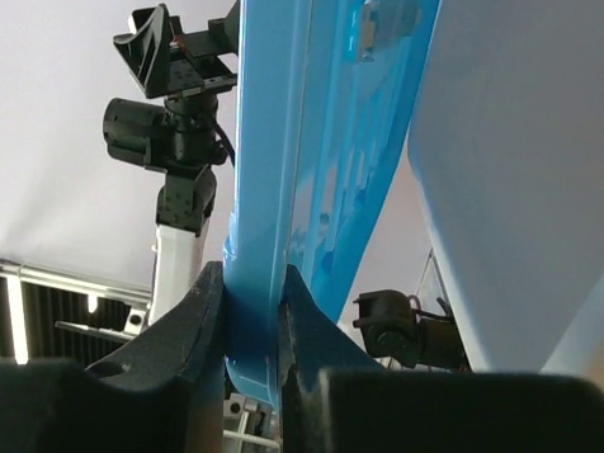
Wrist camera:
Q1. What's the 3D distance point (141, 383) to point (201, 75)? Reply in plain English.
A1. Best guess: 46.7 centimetres.

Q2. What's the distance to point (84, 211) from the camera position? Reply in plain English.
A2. Close to 103.9 centimetres.

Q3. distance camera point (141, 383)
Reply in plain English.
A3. Roughly 6.4 centimetres.

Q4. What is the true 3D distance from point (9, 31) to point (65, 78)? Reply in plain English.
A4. Around 12.4 centimetres.

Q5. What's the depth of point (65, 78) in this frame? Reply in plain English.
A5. About 89.0 centimetres.

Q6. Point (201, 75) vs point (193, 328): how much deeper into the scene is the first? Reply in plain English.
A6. Point (201, 75) sits 39.7 centimetres further back.

